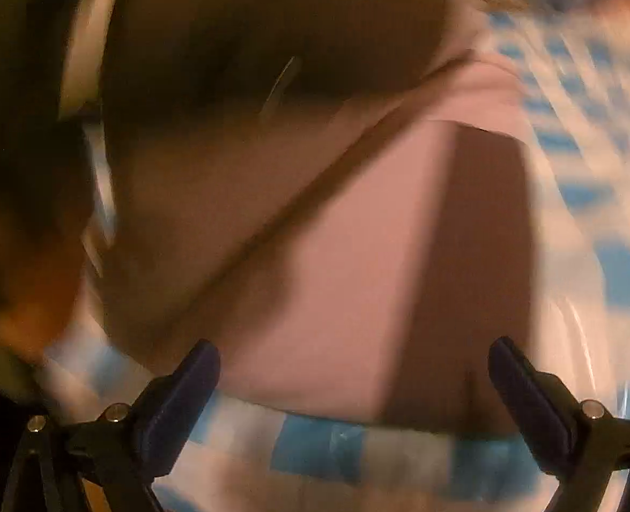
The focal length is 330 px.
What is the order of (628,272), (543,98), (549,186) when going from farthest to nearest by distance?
(543,98) > (549,186) > (628,272)

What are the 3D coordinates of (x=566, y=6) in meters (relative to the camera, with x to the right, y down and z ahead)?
(0.720, -0.755, 0.538)

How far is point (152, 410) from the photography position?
7.1 centimetres

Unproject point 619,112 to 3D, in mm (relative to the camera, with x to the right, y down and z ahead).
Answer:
(454, -221, 299)

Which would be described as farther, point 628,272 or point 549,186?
point 549,186

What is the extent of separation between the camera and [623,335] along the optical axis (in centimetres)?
13.4

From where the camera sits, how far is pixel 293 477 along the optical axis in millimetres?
159

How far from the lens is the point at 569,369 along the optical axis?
0.14 meters

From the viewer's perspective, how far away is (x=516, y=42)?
466mm

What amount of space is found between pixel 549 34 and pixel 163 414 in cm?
78.4

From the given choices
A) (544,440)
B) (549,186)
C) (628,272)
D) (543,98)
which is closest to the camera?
(544,440)

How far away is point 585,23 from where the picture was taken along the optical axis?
373 mm

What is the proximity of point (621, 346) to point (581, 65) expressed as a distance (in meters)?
0.58

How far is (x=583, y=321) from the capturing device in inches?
6.01

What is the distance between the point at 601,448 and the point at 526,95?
512 millimetres

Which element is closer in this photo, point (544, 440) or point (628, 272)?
point (544, 440)

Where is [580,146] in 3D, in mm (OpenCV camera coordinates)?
(307, -130, 275)

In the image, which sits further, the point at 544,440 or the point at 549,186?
the point at 549,186

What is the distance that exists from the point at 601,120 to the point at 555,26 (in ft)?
1.04

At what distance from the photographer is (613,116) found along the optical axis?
299mm

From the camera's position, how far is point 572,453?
48mm

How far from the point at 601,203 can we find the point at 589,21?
57.6 cm

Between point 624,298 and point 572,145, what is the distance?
226 mm
